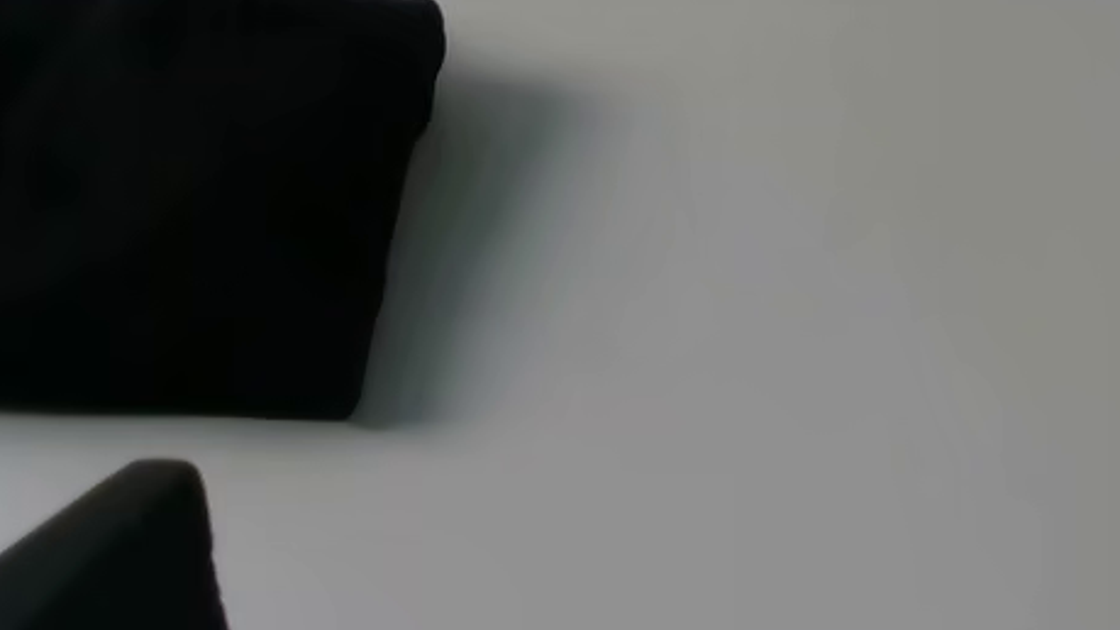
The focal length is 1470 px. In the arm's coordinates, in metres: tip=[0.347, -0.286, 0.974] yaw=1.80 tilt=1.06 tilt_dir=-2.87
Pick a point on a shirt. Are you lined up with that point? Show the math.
Shirt: at (174, 181)
Where the gripper would land if lowered vertically: below the picture
Gap right in the picture ≈ -0.185 m
Gap up in the picture ≈ 0.209 m
Picture right, in the arm's axes = (cos(yaw), sin(yaw)) = (cos(1.80), sin(1.80)) = (-0.227, 0.974)
Picture up, in the arm's axes = (-sin(yaw), cos(yaw)) = (-0.974, -0.227)
Move = gap right × picture right + gap up × picture up = -0.185 × (-0.227, 0.974) + 0.209 × (-0.974, -0.227) = (-0.162, -0.228) m
New position = tip + move = (0.347, -0.286) + (-0.162, -0.228) = (0.185, -0.514) m
Distance to move = √((-0.162)² + (-0.228)²) = 0.280 m
Lined up (within 0.02 m)? 0.280 ≥ 0.02, so no
